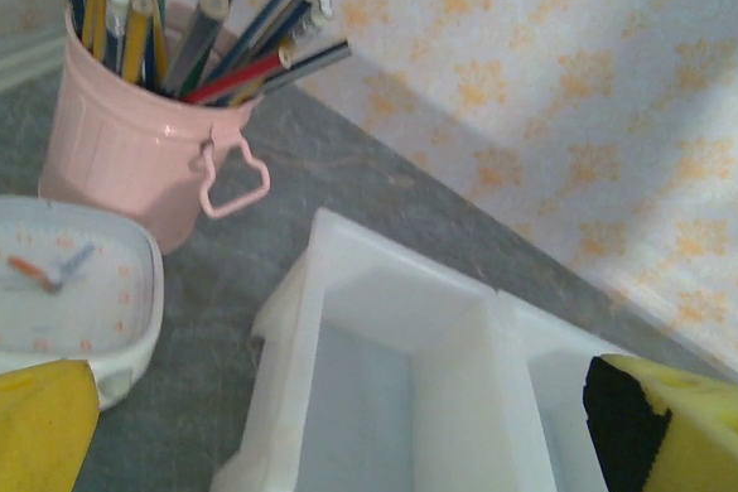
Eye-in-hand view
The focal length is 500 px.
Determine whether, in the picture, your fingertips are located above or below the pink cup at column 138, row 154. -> In the picture, the fingertips are below the pink cup at column 138, row 154.
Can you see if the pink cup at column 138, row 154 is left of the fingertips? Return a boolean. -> True
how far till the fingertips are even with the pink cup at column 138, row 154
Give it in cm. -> Depth-wise, along the approach, the pink cup at column 138, row 154 lies in front of the fingers by 14.4 cm.
